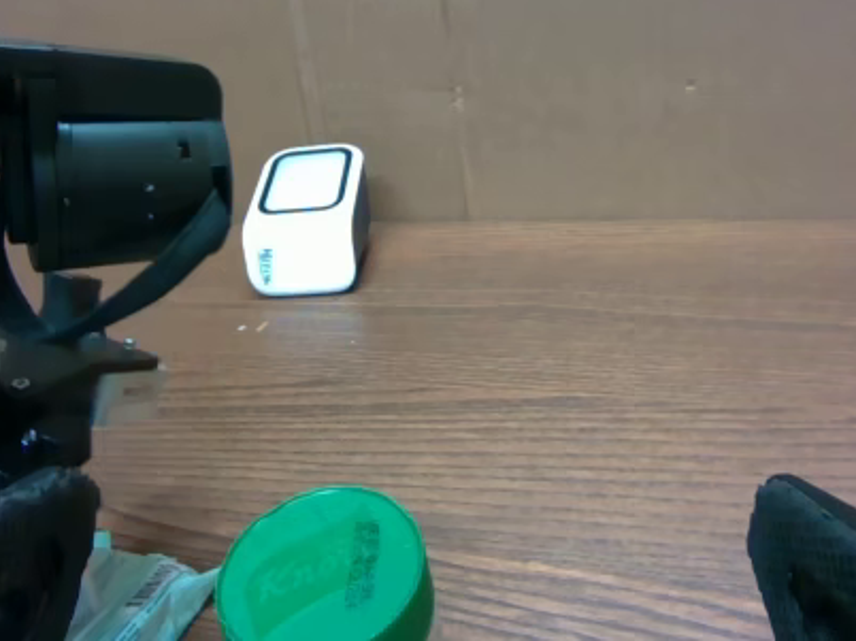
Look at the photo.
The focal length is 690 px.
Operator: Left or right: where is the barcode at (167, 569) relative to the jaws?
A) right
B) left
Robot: B) left
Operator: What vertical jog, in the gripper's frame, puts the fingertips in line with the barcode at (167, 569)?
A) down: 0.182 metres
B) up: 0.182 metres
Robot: A) down: 0.182 metres
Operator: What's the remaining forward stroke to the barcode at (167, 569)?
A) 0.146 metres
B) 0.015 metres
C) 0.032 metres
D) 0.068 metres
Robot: A) 0.146 metres
